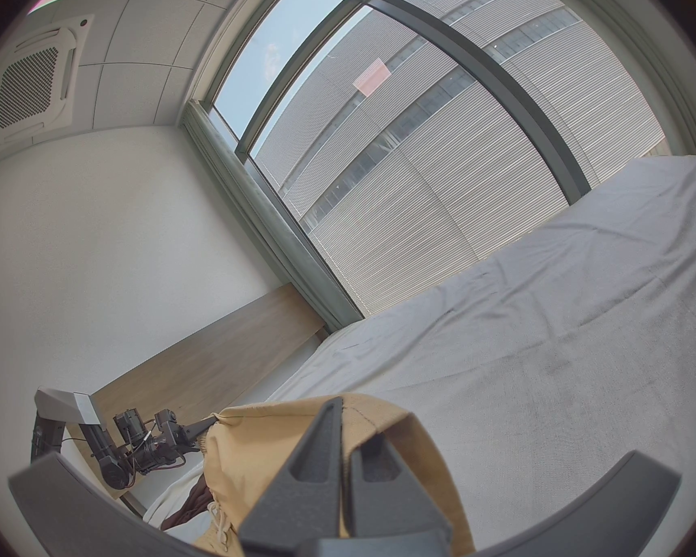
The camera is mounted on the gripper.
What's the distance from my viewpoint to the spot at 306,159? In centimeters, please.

127.0

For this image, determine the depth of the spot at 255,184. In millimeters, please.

1326

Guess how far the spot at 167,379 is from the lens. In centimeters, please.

67.4

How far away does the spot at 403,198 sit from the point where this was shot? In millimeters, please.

1064

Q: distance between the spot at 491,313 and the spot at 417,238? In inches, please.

28.3

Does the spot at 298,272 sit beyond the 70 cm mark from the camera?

yes

